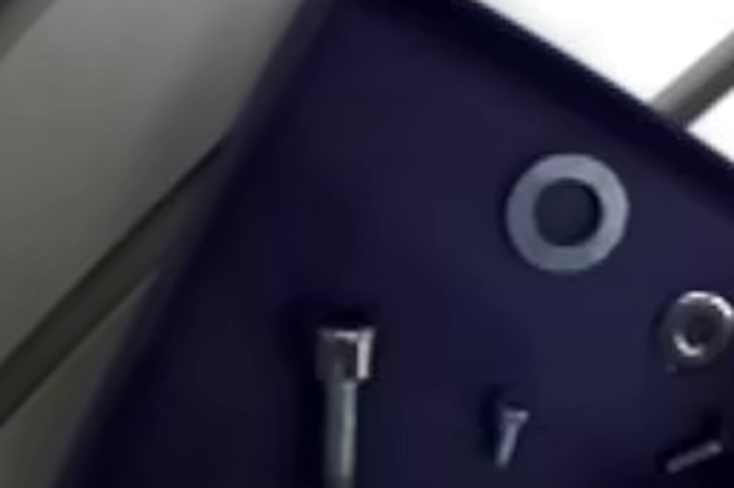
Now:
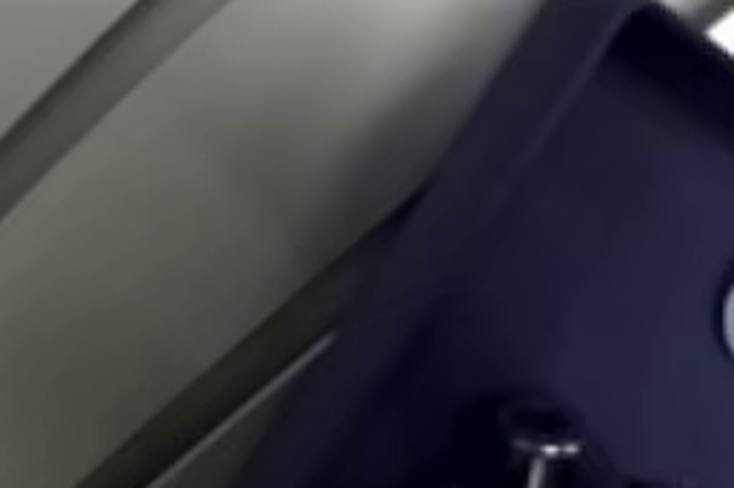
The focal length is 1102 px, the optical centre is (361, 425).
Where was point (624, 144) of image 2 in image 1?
[396, 78]
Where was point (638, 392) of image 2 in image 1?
[436, 295]
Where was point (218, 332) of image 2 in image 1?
[77, 258]
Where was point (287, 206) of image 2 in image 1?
[124, 150]
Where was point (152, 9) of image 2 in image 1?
out of view
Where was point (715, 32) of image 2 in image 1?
out of view
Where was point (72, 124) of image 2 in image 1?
out of view
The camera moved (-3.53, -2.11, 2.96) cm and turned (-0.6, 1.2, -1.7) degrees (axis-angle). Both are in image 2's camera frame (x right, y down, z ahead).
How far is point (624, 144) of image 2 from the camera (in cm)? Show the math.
Same point in image 1: (396, 78)
Lens distortion: too large to triangulate
Depth by eye ≈ 15.8 cm
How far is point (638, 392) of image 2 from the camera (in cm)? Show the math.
Same point in image 1: (436, 295)
Lens distortion: small
With the camera's turn undone = (436, 295) rotated by (0.6, -1.2, 1.7) degrees = (417, 285)
Parallax in x = 417 - 638 = -221 px
Pixels from centre = 417 - 361 = 56 px
Depth = (focal length * move right - pixels from centre * move ahead) / parallax = (1102 * (-3.53) - 56 * 2.96) / (-221) = (-3890.06 - 165.76) / (-221) = -4055.82 / (-221) = 18.4 cm
